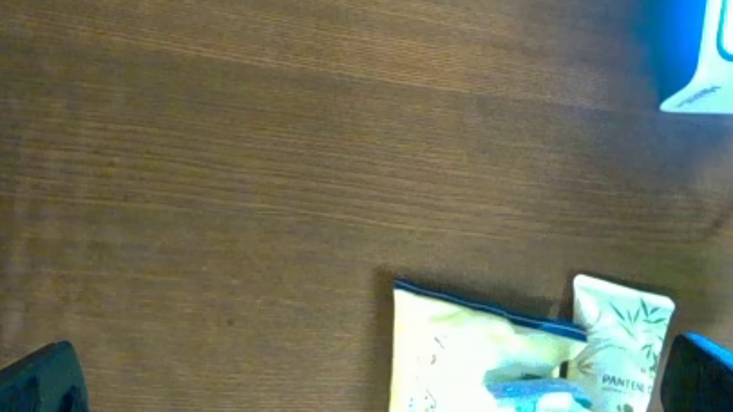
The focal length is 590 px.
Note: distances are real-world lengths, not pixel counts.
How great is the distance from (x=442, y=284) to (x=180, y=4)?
0.880 feet

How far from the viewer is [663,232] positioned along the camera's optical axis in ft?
1.476

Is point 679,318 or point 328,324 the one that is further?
point 679,318

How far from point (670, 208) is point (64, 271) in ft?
1.431

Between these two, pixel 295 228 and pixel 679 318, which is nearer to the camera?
pixel 295 228

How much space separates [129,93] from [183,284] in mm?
133

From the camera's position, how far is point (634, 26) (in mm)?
460

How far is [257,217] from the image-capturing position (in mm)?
400

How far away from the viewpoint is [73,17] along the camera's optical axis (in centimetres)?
38.9

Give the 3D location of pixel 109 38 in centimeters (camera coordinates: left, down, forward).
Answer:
(17.4, -11.3, 39.2)

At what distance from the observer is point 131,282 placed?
1.260ft

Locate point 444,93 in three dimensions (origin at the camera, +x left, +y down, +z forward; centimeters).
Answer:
(-5.7, -8.4, 42.9)

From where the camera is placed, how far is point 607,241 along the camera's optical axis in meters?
0.441

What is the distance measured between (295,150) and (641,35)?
0.963 feet

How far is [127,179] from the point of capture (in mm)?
388

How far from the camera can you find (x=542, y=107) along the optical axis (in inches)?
17.36

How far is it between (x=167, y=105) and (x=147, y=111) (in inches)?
0.53

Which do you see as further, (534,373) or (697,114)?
(697,114)

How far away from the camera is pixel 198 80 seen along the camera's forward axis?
0.400m

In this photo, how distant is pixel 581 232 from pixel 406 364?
0.166 metres

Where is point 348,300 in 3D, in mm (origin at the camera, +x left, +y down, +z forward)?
(12, 64, 406)
